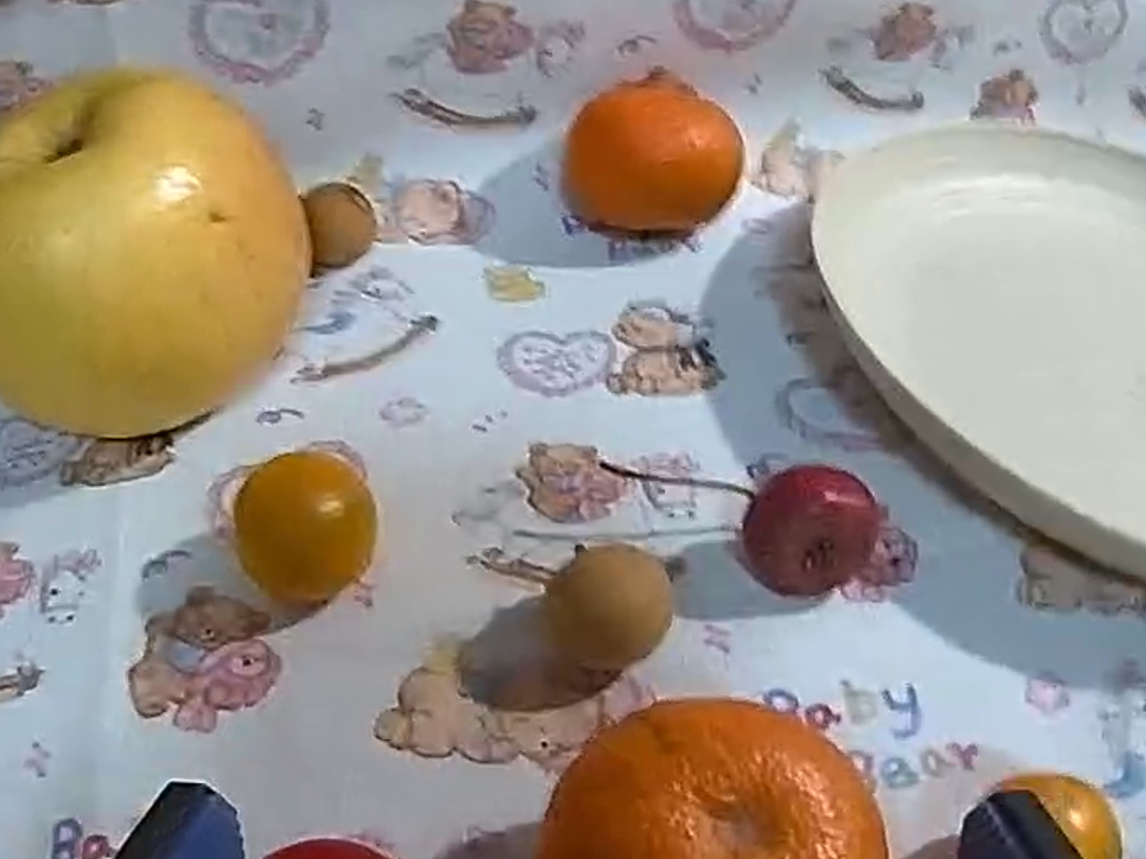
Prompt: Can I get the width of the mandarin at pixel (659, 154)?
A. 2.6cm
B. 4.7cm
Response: B

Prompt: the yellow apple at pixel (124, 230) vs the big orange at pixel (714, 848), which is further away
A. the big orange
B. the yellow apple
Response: B

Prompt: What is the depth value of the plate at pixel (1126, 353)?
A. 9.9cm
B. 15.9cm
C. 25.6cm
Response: C

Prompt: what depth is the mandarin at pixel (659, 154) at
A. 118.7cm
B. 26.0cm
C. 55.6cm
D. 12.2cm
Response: B

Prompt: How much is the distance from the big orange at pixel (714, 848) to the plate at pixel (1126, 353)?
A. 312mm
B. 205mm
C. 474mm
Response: B

